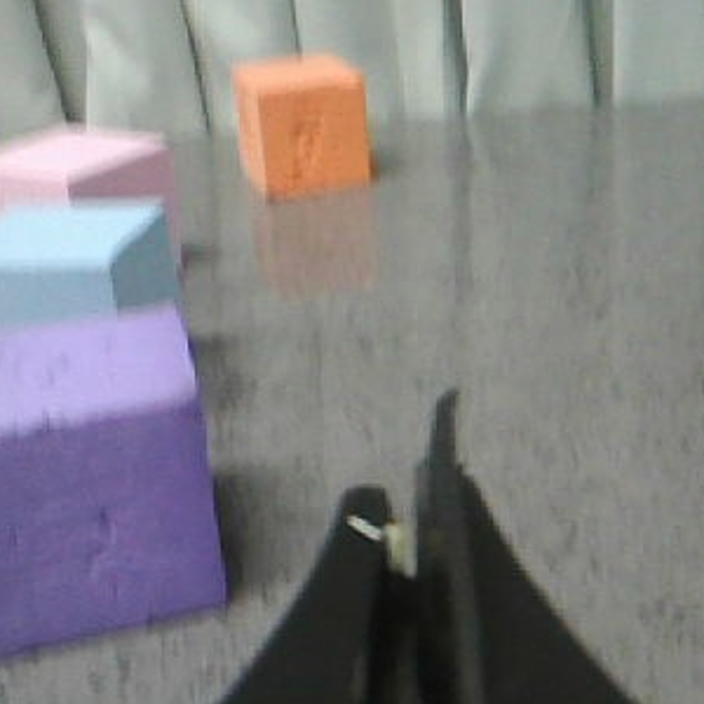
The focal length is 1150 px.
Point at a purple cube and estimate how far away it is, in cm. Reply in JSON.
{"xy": [78, 468], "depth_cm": 27.0}
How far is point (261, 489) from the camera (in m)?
0.34
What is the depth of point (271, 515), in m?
0.33
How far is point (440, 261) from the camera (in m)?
0.52
